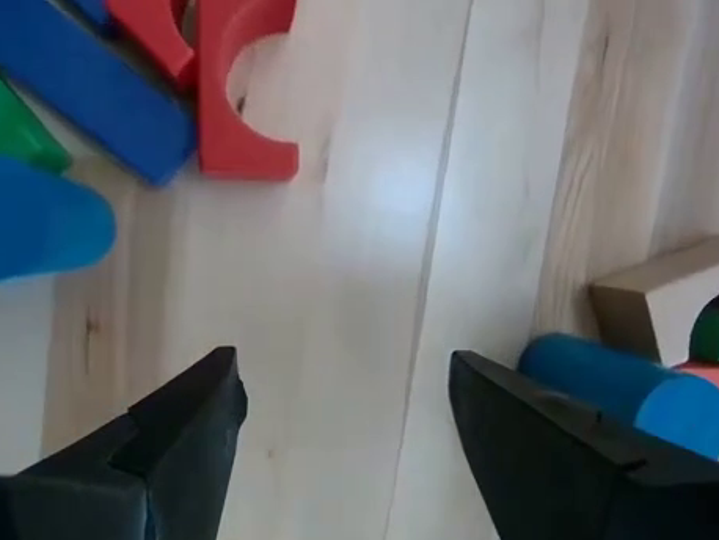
Which has less clearance from the photo's bottom edge, the blue block seen at 44,51 or the blue cylinder seen at 664,402?
A) the blue cylinder B) the blue block
=> A)
Which way, right or left, would the blue block seen at 44,51 travel in the picture if someone kicked it straight away from the blue cylinder seen at 664,402?
A) right B) left
=> B)
Does a tool sliding straight from the blue cylinder seen at 664,402 to the blue block seen at 44,51 move toward the image's right edge?
A) yes B) no
=> B)
